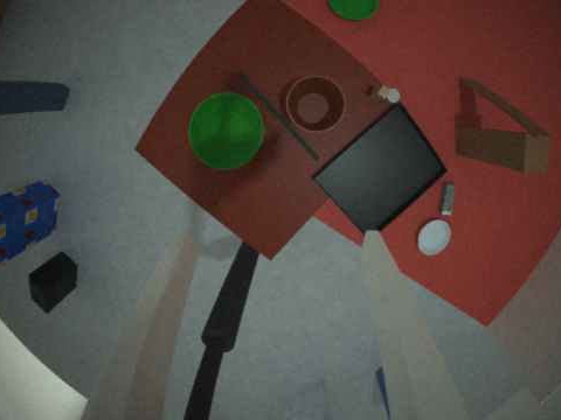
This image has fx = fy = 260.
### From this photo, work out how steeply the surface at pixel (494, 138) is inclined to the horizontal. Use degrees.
90°

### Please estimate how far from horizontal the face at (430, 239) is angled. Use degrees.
0°

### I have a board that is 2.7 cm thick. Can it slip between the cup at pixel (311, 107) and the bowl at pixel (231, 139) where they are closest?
yes

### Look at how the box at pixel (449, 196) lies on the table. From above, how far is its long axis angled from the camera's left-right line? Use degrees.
89°

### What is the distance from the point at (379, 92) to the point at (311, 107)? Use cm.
12.1 cm

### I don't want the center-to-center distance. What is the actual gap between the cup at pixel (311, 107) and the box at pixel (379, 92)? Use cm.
6.4 cm

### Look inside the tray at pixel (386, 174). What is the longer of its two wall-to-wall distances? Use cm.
21.0 cm

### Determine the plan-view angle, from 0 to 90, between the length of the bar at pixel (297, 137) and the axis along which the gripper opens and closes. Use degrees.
49°

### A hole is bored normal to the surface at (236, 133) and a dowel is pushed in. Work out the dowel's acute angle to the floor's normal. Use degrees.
0°

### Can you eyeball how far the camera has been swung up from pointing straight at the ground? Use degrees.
18°

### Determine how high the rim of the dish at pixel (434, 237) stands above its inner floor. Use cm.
1.3 cm

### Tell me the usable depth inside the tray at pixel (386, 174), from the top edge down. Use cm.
2.1 cm

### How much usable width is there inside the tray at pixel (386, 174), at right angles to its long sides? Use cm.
16.1 cm

